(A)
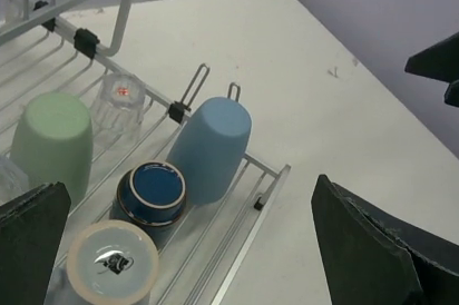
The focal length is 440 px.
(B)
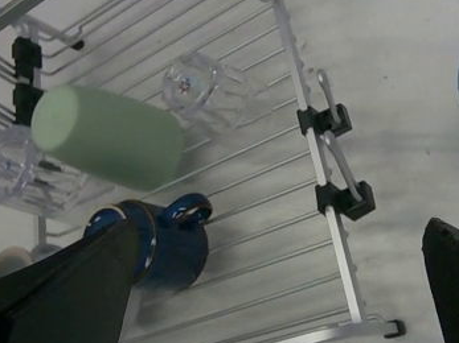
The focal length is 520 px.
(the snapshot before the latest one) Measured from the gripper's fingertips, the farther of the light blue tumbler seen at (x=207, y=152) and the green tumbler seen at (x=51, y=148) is the light blue tumbler.
